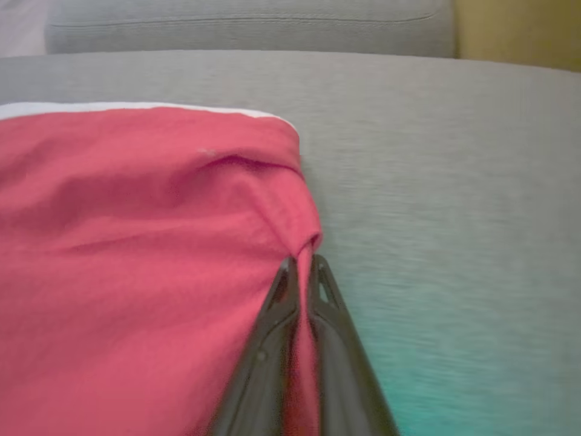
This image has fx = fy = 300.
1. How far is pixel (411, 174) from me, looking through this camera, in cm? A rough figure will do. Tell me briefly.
Around 17 centimeters.
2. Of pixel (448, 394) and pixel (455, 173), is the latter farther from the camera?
Yep.
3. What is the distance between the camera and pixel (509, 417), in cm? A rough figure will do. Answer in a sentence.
It's roughly 10 centimeters from the lens.
